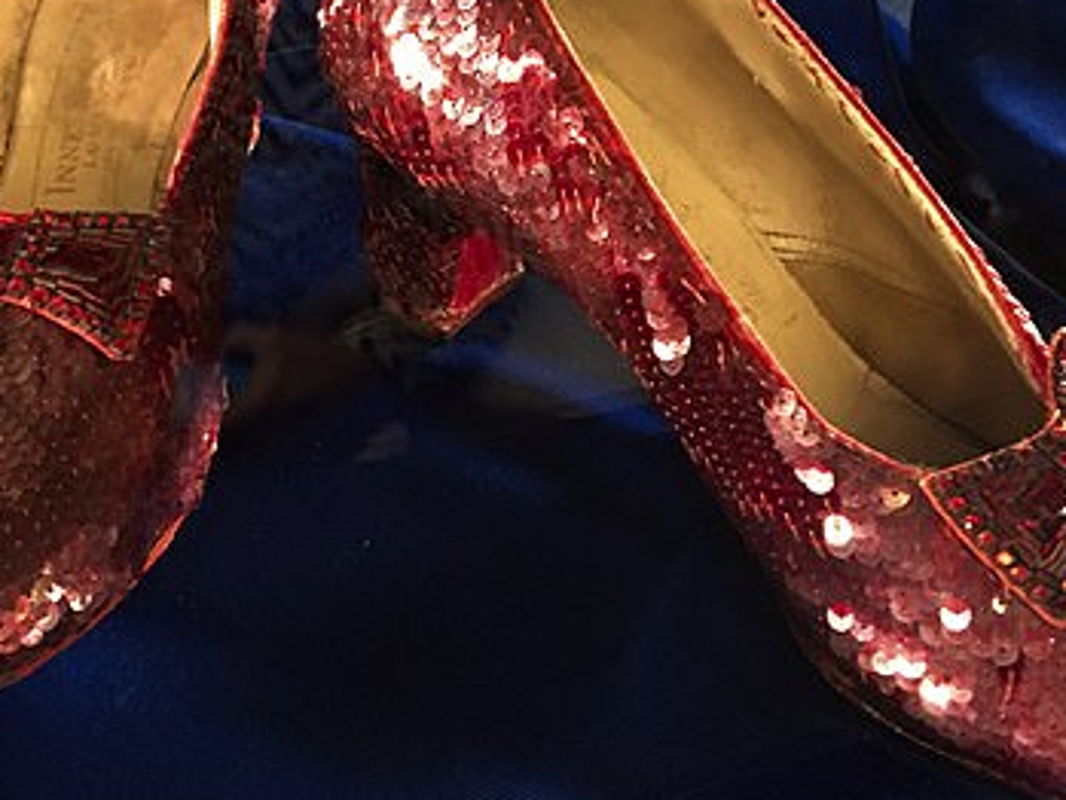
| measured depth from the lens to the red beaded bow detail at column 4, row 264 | 16 inches. |
